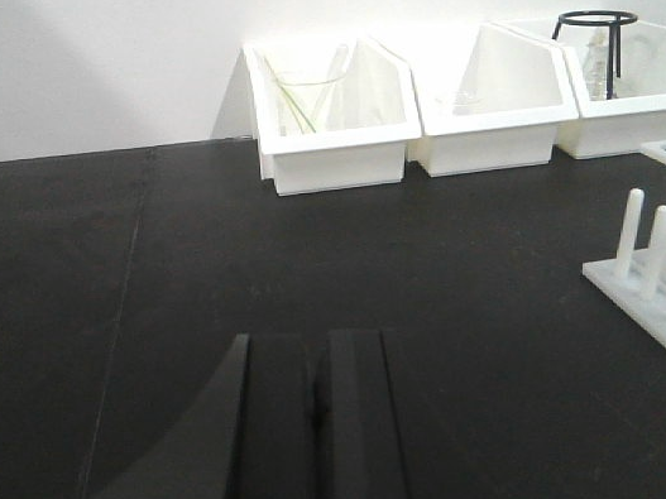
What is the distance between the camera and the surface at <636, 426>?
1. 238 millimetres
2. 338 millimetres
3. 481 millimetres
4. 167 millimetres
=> 2
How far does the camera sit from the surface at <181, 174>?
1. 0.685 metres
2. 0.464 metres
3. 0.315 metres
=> 1
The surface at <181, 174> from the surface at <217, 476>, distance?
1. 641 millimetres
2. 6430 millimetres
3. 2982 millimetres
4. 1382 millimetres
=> 1
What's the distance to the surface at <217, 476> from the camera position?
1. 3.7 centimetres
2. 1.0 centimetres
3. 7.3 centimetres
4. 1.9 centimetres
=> 3
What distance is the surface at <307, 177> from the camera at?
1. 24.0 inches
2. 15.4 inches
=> 1
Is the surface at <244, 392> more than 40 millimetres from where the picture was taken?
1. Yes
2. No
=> 1
